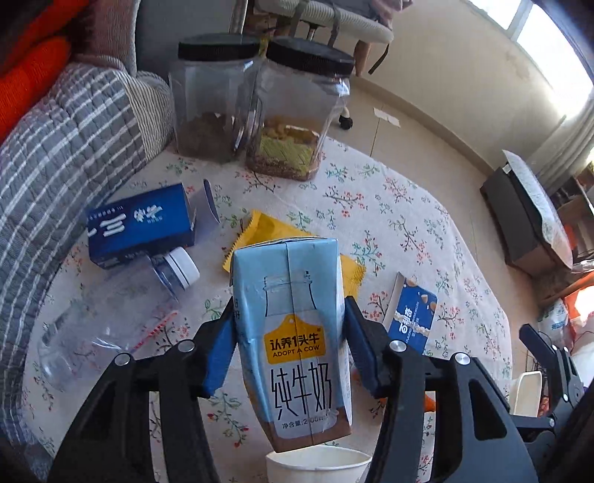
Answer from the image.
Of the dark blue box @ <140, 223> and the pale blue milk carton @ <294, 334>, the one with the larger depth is the dark blue box.
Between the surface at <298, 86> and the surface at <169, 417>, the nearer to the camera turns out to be the surface at <169, 417>.
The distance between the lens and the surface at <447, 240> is 0.312 metres.
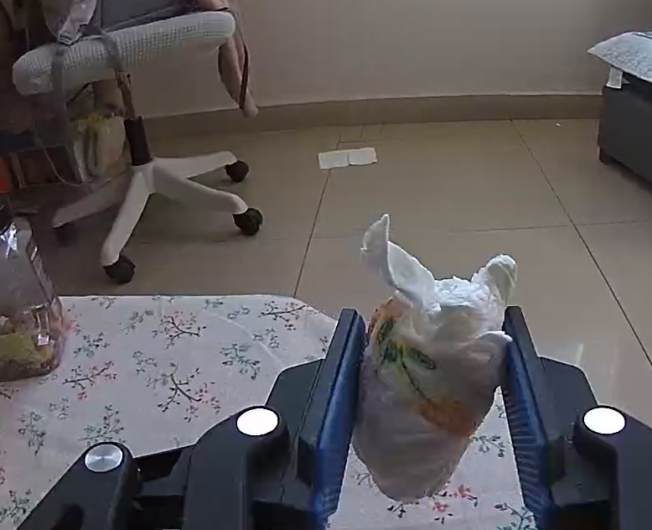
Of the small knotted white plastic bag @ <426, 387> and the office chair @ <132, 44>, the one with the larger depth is the office chair.
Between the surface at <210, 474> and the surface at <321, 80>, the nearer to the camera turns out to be the surface at <210, 474>.
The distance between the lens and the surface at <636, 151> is 1.121 metres.
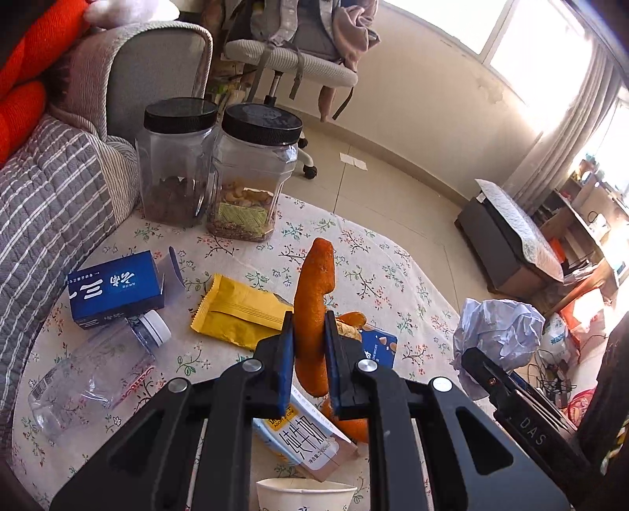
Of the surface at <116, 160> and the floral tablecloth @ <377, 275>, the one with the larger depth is the floral tablecloth @ <377, 275>.
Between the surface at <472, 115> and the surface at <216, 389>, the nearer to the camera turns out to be the surface at <216, 389>.
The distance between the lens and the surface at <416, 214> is 1.190 metres.
